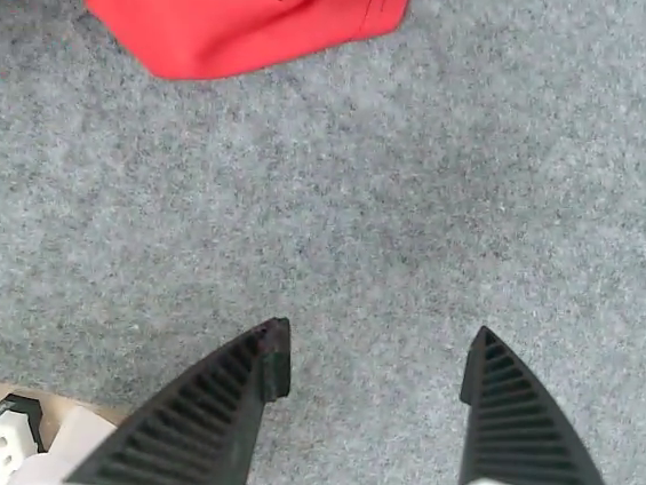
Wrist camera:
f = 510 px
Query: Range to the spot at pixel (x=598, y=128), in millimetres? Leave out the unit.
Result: 291
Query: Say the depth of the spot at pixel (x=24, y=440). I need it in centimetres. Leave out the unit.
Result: 23.5
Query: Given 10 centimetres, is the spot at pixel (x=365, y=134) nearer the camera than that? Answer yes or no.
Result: No
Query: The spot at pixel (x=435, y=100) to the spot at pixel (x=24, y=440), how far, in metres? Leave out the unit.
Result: 0.256
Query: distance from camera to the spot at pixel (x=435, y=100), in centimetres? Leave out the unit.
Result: 26.7
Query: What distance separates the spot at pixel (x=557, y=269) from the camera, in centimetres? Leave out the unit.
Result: 29.9
